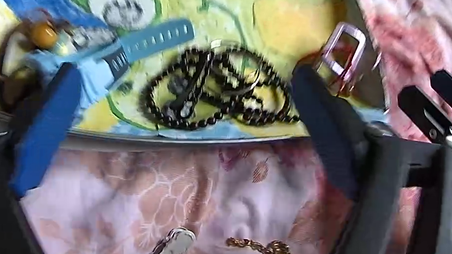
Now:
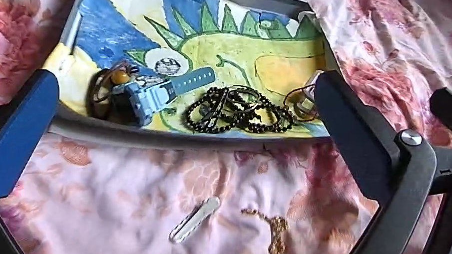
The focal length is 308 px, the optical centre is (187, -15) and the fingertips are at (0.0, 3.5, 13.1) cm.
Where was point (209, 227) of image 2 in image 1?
out of view
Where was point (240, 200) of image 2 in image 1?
[226, 224]
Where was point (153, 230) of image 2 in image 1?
out of view
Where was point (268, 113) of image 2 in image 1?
[273, 93]
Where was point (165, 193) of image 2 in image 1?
[111, 228]
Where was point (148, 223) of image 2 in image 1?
out of view
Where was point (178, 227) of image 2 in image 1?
out of view
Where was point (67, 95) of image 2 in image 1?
out of view
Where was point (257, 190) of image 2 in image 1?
[250, 208]
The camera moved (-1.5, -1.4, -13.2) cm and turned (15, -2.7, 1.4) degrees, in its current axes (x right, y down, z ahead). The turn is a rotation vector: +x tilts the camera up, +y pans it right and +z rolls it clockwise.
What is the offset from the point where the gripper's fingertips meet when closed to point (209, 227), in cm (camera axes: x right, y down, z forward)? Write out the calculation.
Match in image 1: out of view, so can't triangulate
Depth by eye ≈ 20.8 cm
Right of the camera ≈ 2.0 cm
Down from the camera ≈ 21.3 cm
Offset = (right, down, depth) - fingertips = (2.0, 21.3, 20.8) - (0.0, 3.5, 13.1) = (2.0, 17.8, 7.7) cm
Would the fingertips close on that exact spot? no
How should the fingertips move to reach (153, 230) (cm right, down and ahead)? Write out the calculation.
Match in image 1: out of view, so can't triangulate
Depth by eye ≈ 19.3 cm
Right of the camera ≈ -2.8 cm
Down from the camera ≈ 20.3 cm
Offset = (right, down, depth) - fingertips = (-2.8, 20.3, 19.3) - (0.0, 3.5, 13.1) = (-2.8, 16.8, 6.2) cm
Would the fingertips close on that exact spot? no
